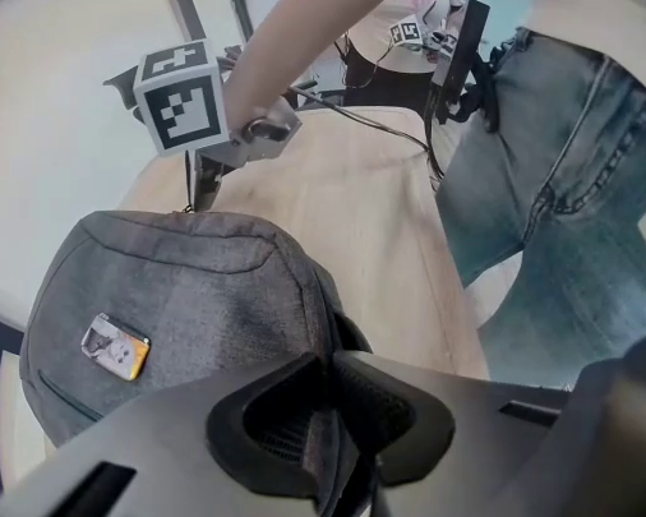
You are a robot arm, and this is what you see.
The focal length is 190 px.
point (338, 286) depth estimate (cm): 17.4
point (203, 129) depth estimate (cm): 12.5
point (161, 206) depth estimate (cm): 29.3
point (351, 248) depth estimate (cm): 19.3
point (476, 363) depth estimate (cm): 12.4
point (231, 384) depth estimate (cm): 6.5
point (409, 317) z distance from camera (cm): 15.2
